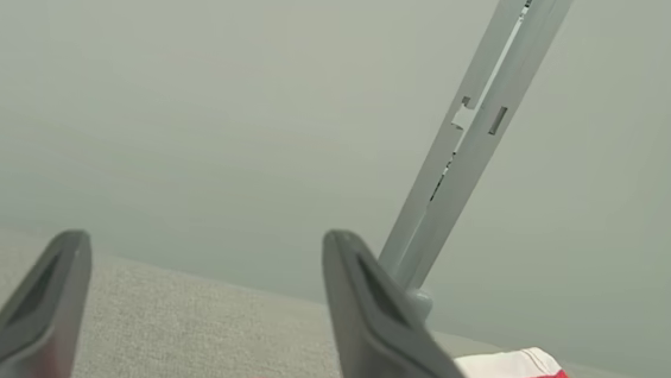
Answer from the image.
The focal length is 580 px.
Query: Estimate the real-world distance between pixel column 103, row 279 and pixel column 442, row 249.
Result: 537 mm
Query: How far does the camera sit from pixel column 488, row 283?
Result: 856 mm
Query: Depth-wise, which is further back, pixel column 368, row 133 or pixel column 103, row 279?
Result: pixel column 368, row 133
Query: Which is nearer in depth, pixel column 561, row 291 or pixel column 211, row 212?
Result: pixel column 211, row 212
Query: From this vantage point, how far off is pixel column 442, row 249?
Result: 820 mm
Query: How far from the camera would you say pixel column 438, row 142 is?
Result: 751 mm
